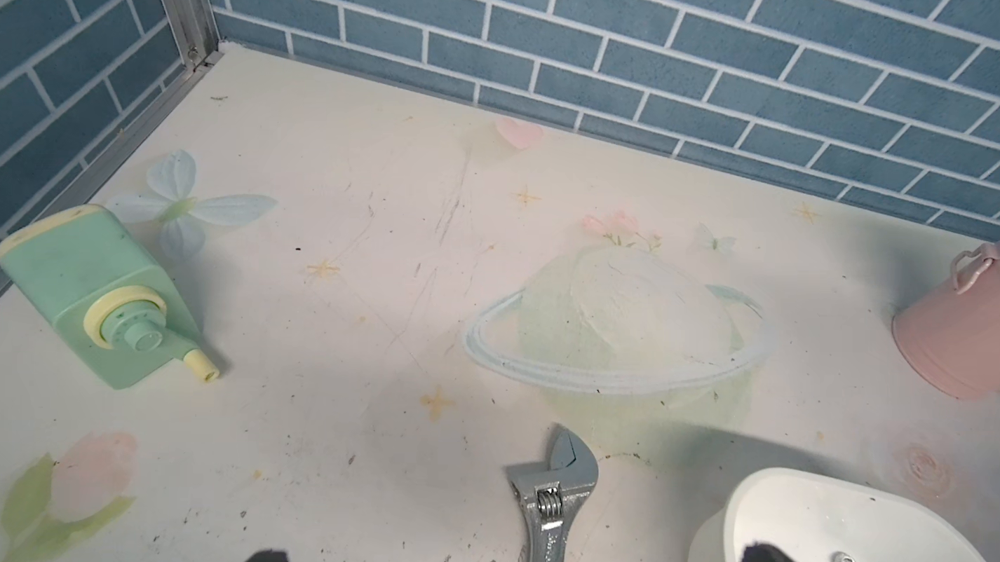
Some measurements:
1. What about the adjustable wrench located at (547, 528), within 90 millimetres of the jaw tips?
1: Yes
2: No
2
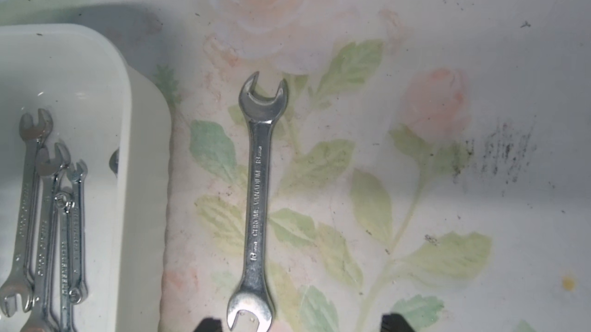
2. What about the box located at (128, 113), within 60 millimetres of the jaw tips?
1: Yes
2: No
2
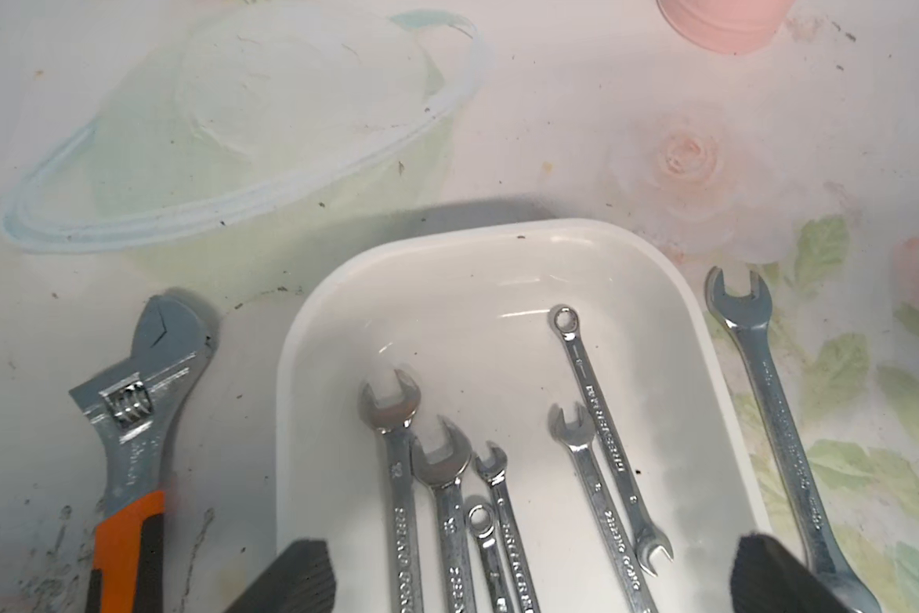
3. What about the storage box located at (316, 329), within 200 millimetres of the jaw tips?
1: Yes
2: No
1
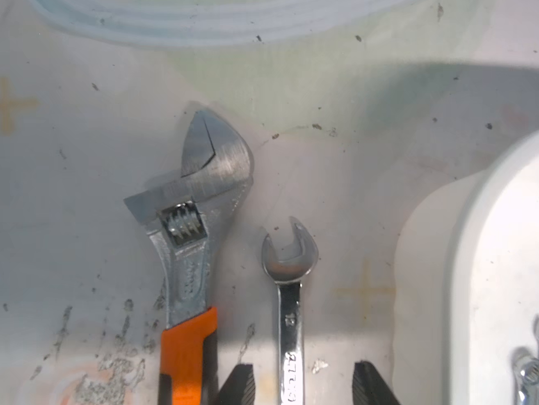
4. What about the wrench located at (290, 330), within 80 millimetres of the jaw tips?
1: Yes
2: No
1
